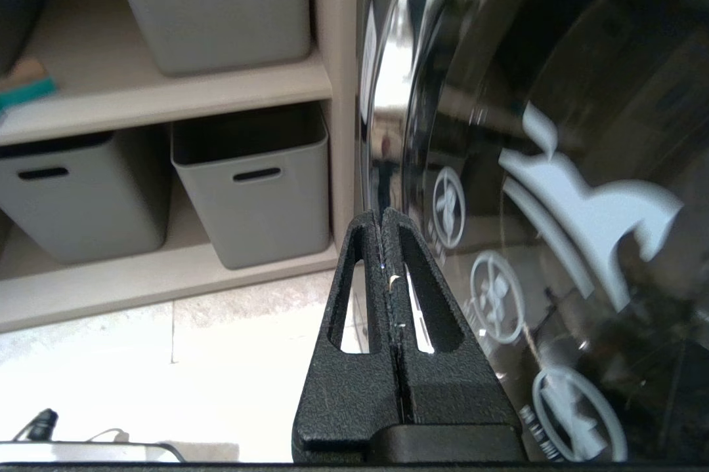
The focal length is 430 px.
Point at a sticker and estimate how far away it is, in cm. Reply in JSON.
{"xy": [493, 279], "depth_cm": 25.7}
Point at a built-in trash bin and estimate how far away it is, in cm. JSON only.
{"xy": [257, 182], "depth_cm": 72.1}
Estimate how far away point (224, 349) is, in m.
0.830
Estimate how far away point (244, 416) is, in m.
0.747
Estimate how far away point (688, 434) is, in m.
0.153
